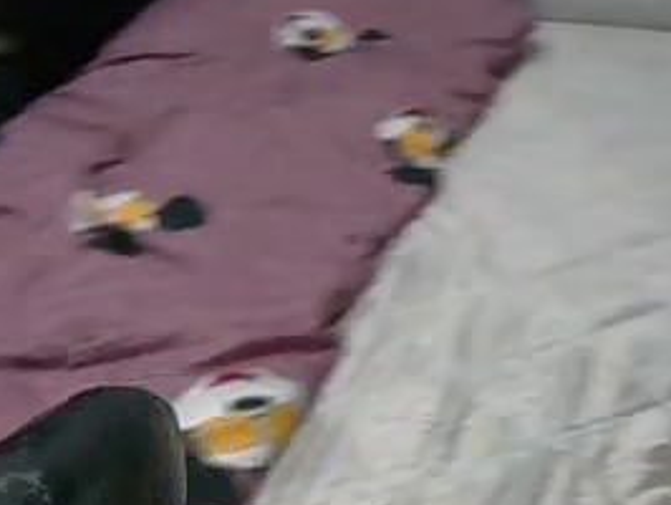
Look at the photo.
Q1. Could you estimate how far the surface at (228, 314) is from the camera? I need it in cm. Round it. Format: JSON
A1. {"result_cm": 76}

Q2. How far apart, point to point, are the surface at (309, 13) and the surface at (483, 97)? I need it in cm. Round it. Format: JSON
A2. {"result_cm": 26}

Q3. Any idea how far the surface at (288, 21) is from the surface at (228, 314)? I need it in cm. Round it. Format: JSON
A3. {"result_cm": 60}

Q4. How far is the surface at (8, 284) away from the surface at (662, 253)? I need it in cm. Round it. Format: JSON
A4. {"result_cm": 53}

